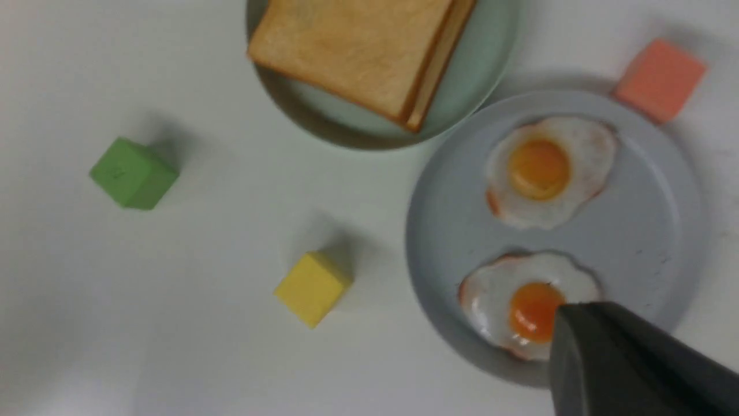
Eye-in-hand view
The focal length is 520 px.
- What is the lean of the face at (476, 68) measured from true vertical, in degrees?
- Approx. 75°
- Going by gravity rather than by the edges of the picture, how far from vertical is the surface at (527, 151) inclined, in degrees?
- Approx. 80°
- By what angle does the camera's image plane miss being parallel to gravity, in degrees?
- Approx. 82°
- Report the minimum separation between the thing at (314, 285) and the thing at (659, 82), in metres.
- Approx. 0.202m
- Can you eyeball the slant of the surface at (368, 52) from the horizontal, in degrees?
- Approx. 10°
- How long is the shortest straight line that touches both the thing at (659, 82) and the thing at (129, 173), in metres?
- Approx. 0.298m
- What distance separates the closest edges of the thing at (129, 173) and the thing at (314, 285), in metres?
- Approx. 0.113m
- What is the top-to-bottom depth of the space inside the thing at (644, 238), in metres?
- Approx. 0.015m
